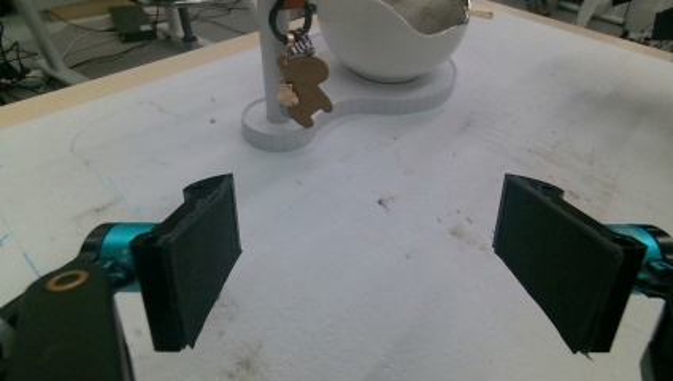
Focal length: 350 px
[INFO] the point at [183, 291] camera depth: 0.07 m
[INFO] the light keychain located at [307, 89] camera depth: 0.23 m
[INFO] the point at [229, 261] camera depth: 0.09 m
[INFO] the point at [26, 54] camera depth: 1.50 m
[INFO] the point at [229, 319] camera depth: 0.17 m
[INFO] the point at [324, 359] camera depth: 0.16 m
